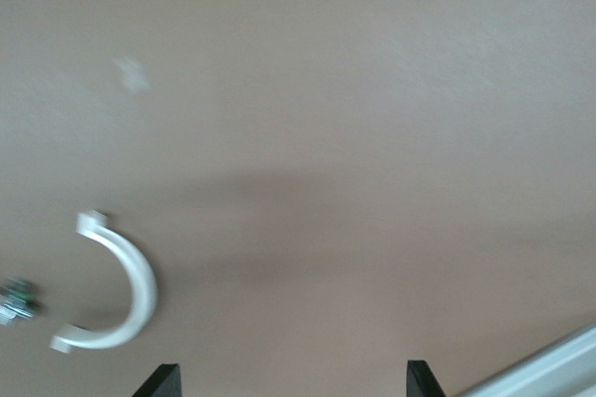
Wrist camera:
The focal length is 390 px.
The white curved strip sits 40 cm from the gripper's fingertips.
